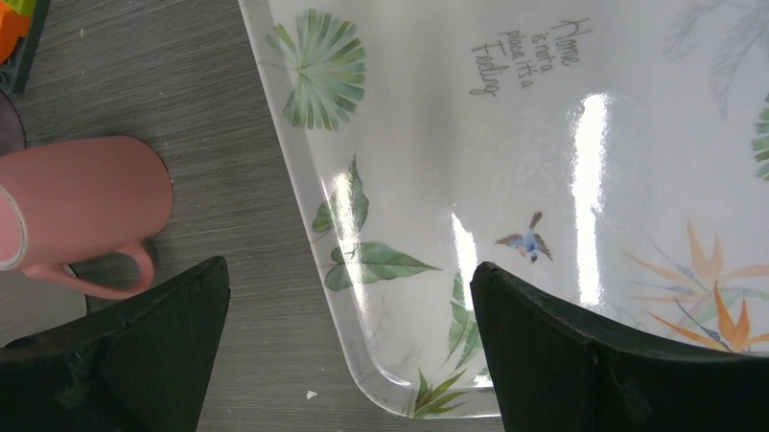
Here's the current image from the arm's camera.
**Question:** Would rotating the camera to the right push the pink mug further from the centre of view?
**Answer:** Yes

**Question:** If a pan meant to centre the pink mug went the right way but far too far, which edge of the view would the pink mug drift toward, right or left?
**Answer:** Right

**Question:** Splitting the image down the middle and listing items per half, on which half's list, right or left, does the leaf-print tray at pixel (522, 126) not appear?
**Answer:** Left

